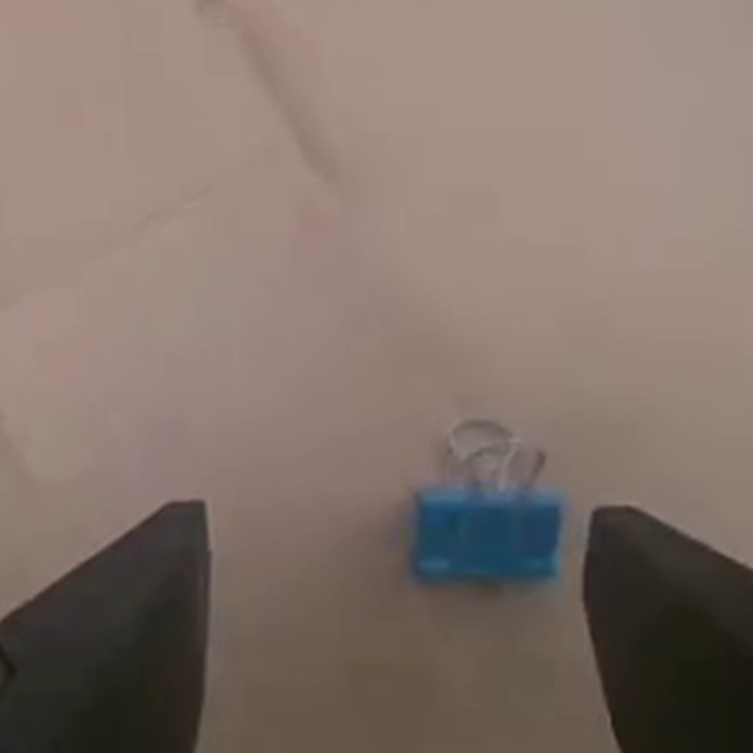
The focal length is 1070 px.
The small blue binder clip at 487,536 lies at roughly 0.120 meters from the camera.
Width-wise, the small blue binder clip at 487,536 comes in at 0.017 meters.
